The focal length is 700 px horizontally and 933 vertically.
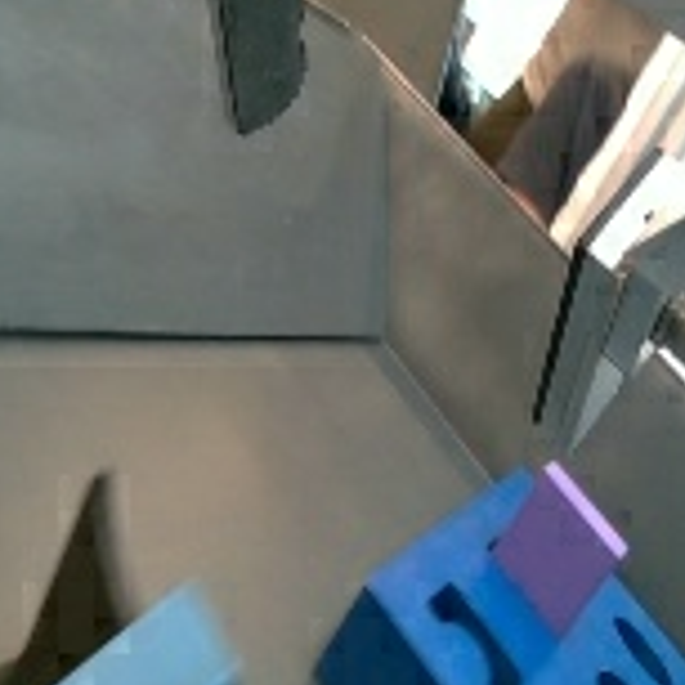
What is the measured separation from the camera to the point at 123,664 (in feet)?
0.561

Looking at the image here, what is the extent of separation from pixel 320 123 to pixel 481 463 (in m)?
0.255

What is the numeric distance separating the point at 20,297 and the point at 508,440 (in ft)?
1.266

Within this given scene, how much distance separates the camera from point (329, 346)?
575 mm

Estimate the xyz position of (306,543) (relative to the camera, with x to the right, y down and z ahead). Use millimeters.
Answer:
(-20, 85, 393)

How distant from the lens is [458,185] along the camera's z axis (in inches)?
25.11

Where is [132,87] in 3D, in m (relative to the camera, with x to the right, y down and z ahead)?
(-0.128, -0.117, 0.433)

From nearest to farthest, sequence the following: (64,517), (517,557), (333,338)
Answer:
(64,517) < (517,557) < (333,338)

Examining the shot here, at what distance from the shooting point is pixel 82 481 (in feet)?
1.079

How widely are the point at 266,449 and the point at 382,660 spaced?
0.147 meters

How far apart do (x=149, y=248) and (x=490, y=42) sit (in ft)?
7.391

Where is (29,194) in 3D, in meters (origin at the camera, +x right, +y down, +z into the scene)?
(-0.165, -0.058, 0.373)

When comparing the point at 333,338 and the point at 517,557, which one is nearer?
the point at 517,557

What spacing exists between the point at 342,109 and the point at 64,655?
45.7 cm

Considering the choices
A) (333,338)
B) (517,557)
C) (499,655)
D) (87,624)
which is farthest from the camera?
(333,338)

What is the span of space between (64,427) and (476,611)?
0.706ft

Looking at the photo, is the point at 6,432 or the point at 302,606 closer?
the point at 6,432

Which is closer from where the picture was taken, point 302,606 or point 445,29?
point 302,606

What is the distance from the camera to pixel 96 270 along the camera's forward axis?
403mm

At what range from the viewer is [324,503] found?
429mm

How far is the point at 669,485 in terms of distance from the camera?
53.0 cm

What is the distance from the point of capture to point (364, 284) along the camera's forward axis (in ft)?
2.055

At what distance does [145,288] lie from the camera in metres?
0.431
